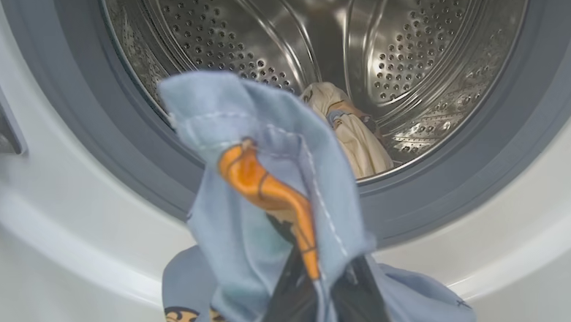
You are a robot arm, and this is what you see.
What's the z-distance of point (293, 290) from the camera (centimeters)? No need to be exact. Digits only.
7
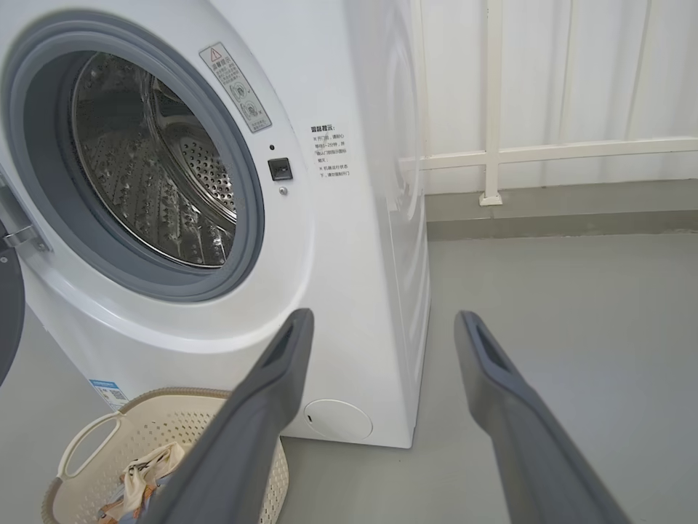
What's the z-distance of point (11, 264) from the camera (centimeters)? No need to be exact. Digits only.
48
